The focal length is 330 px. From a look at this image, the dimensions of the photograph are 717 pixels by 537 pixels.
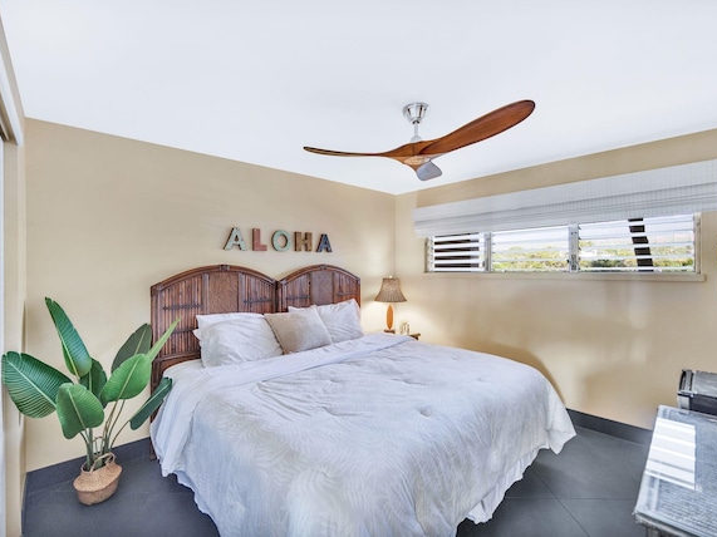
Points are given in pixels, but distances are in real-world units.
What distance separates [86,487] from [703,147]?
4722 mm

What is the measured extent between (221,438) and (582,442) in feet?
9.25

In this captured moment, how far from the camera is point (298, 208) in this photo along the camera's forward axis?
3537 mm

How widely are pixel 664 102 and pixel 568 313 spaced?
68.7 inches

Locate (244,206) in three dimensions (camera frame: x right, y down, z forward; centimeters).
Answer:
(-108, -59, 313)

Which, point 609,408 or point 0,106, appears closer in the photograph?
point 0,106

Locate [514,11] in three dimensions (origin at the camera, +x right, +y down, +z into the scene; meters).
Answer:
(0.63, -1.04, 1.36)

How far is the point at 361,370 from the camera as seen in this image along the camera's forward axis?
2380 mm

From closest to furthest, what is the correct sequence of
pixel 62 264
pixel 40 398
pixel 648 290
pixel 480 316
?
pixel 40 398, pixel 62 264, pixel 648 290, pixel 480 316

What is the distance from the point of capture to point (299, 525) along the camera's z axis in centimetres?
117

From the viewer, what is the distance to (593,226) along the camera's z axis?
3068 millimetres

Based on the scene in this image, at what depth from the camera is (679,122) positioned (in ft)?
7.79

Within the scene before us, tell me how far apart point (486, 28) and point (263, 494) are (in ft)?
7.13

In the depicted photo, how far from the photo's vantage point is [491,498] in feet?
6.11

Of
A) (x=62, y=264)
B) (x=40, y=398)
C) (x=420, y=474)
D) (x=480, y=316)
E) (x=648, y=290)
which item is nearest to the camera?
(x=420, y=474)

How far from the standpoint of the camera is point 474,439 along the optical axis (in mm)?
1699

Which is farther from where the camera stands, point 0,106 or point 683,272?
point 683,272

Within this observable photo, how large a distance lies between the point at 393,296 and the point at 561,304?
1758 mm

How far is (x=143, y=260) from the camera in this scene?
2562 millimetres

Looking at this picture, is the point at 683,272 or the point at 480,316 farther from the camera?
the point at 480,316

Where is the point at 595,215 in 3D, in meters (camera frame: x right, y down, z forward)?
(2.04, -0.46, 2.93)

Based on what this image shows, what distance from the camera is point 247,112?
7.07 feet

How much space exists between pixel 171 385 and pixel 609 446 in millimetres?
3362
